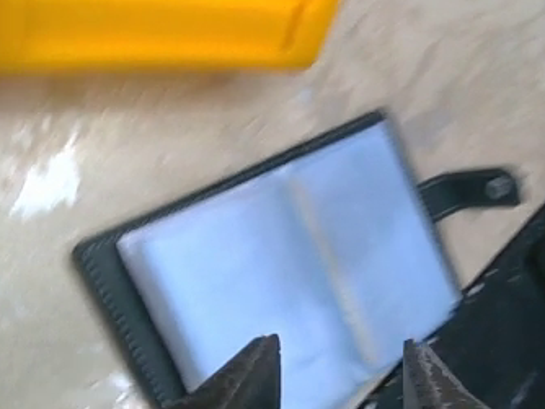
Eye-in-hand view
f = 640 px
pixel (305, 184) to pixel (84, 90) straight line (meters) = 0.09
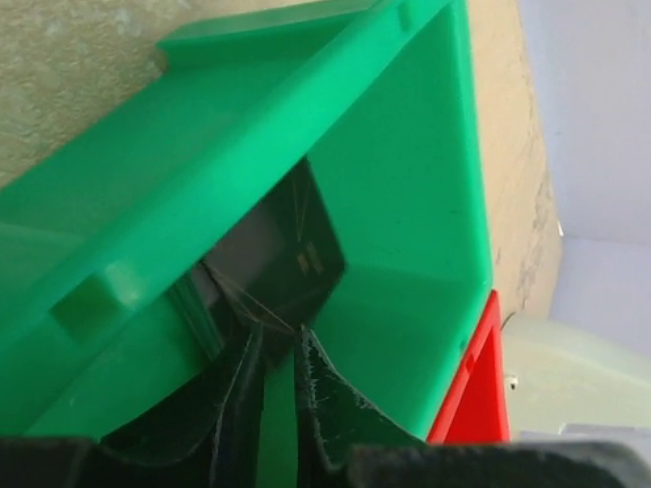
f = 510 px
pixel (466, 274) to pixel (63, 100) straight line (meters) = 0.14
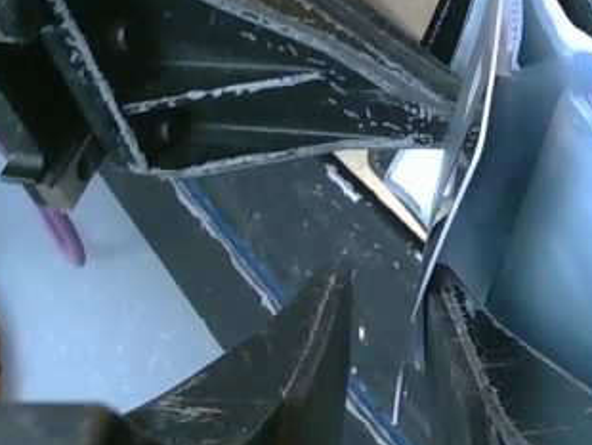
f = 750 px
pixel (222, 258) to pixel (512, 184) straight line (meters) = 0.16
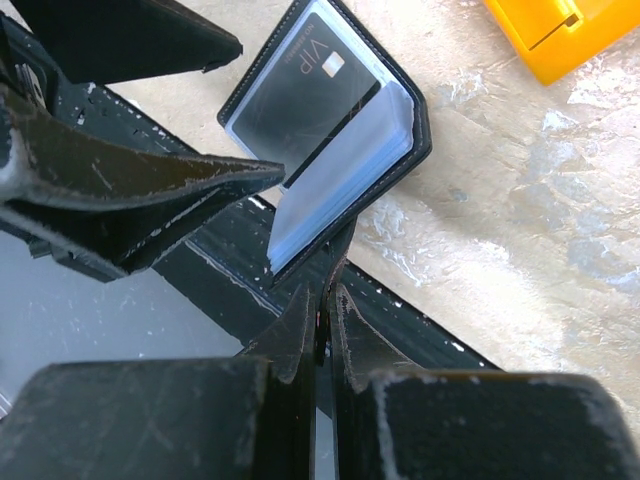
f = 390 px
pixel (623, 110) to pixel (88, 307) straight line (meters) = 0.44
